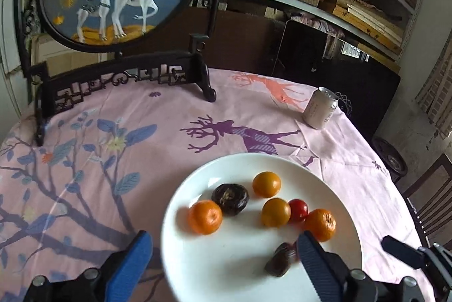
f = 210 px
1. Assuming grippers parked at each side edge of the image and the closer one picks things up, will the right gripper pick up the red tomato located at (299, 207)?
Yes
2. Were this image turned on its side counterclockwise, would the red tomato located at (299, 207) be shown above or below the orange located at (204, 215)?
Above
